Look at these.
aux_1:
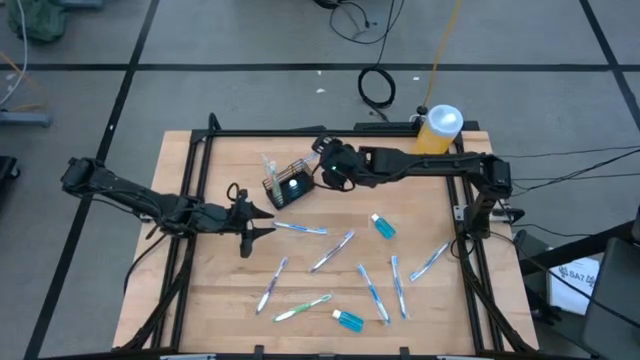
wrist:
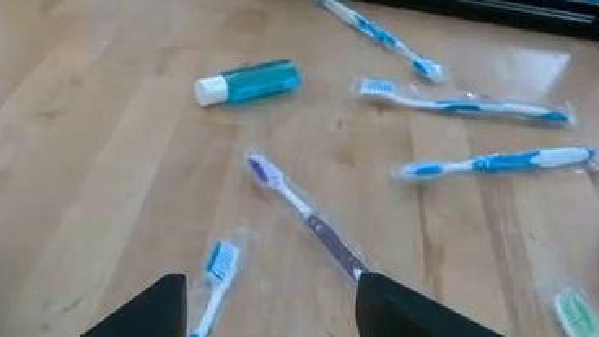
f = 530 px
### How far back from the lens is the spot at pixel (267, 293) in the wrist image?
30.8 centimetres

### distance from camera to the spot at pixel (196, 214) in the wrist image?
34.5 centimetres

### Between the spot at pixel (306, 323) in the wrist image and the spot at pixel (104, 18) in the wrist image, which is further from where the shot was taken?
The spot at pixel (104, 18) in the wrist image

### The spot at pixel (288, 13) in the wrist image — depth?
59.5 centimetres

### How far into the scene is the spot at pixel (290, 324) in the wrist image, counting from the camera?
29.4 centimetres

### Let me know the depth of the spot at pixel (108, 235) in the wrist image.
31.6 centimetres

